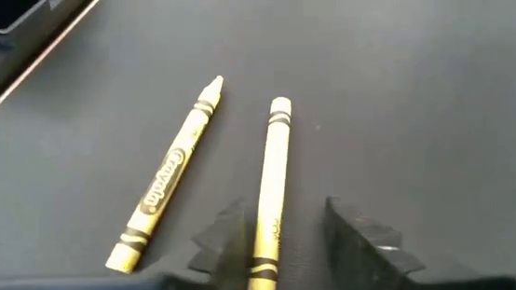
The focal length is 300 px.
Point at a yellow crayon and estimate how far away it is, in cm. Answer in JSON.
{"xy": [127, 251], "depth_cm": 10.2}
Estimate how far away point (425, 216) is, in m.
0.107
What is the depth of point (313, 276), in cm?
10.0
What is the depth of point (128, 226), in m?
0.106
